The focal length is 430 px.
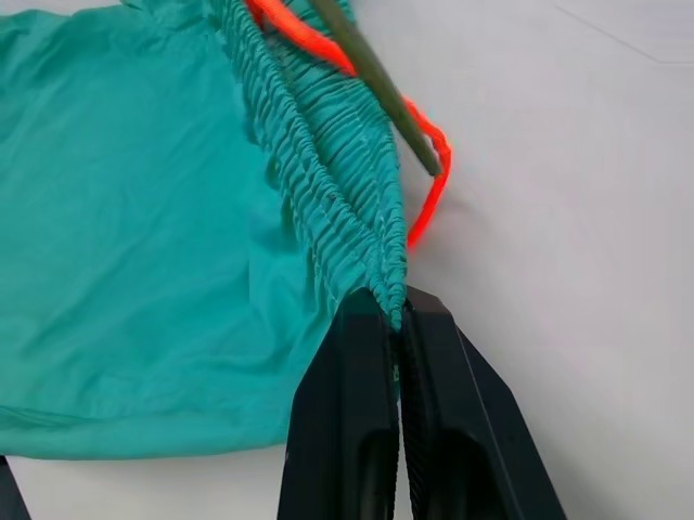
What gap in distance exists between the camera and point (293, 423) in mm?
63

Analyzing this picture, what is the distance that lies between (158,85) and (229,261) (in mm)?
130

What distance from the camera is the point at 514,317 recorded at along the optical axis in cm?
18.7

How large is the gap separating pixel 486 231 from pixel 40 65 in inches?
10.92

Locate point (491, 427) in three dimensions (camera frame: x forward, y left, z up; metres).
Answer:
(0.061, -0.021, -0.024)

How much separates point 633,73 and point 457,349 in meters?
0.248

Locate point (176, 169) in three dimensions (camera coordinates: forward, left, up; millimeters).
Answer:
(216, 84, 46)

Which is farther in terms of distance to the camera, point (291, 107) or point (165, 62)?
point (165, 62)

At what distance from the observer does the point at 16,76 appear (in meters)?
0.257

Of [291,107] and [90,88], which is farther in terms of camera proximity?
[90,88]

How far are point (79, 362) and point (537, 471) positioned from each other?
18.2 cm

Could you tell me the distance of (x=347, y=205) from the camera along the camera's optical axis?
11.6 centimetres

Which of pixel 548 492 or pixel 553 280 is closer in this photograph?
pixel 548 492

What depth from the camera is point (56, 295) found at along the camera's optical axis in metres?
0.195

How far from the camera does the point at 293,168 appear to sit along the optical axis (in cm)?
14.0

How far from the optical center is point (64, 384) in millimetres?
173

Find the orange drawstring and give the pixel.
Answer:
[427, 200]

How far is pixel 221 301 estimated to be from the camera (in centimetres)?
17.8
